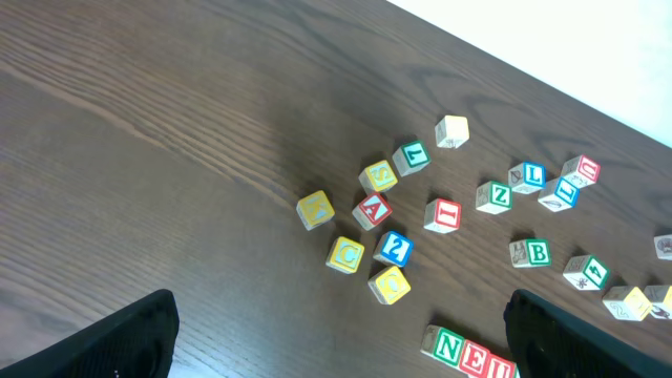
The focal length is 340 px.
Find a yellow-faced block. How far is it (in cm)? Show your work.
Pixel: (343, 258)
Endpoints: (339, 270), (351, 240)
Span in pixels = √((351 - 339)² + (270 - 240)²) = 32 px
Real span ≈ 3.3 cm
Distance from the camera = focal length × real span / span in pixels = 340 × 3.3 / 32 = 35.1 cm
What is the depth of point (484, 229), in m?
0.43
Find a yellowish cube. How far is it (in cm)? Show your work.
Pixel: (313, 208)
Endpoints: (301, 217), (329, 203)
Span in pixels = √((329 - 301)² + (217 - 203)²) = 31 px
Real span ≈ 3.3 cm
Distance from the camera = focal length × real span / span in pixels = 340 × 3.3 / 31 = 36.2 cm
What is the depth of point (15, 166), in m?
0.34
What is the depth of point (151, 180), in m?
0.37
